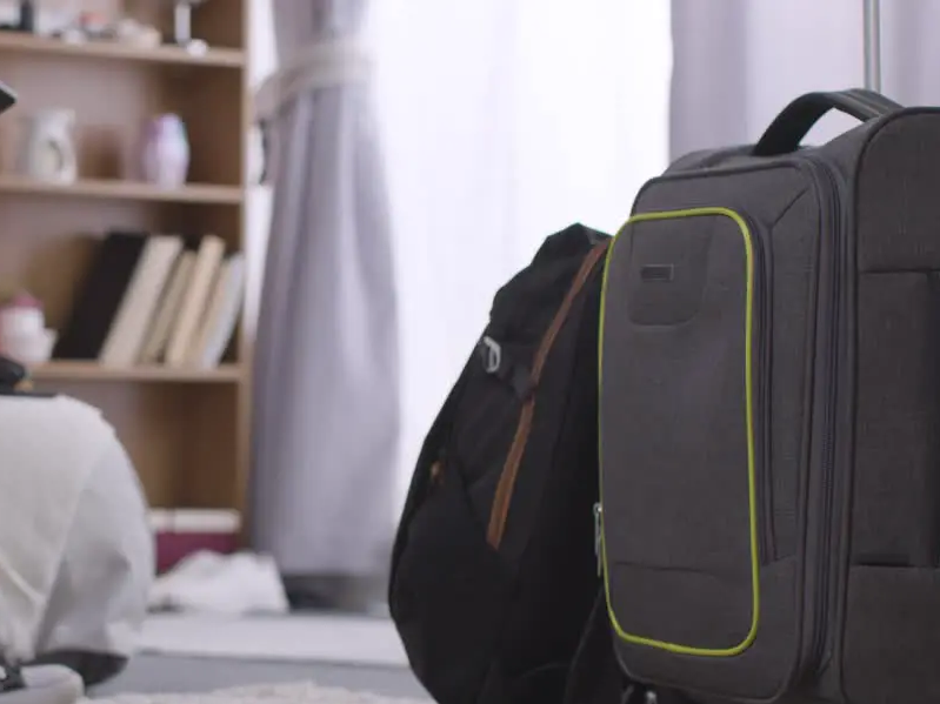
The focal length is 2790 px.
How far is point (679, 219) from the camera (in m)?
2.287
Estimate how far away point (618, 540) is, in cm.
233.6
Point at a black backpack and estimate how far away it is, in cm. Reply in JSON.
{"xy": [518, 523], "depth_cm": 241.6}
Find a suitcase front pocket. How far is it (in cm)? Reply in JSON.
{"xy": [685, 431], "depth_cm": 225.6}
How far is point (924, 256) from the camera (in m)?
2.126
